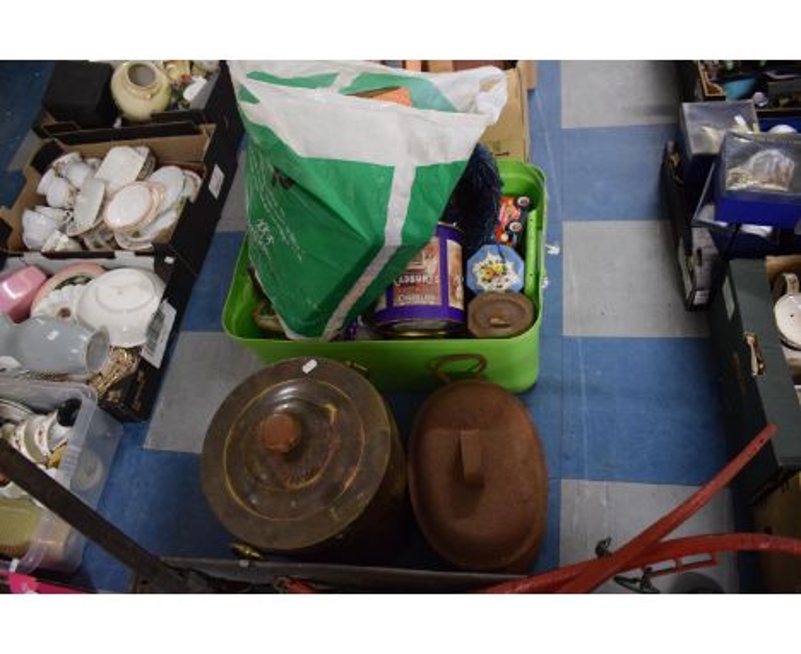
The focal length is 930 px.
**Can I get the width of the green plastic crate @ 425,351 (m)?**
0.57

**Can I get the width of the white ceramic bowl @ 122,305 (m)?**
0.19

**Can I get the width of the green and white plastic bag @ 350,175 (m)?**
0.41

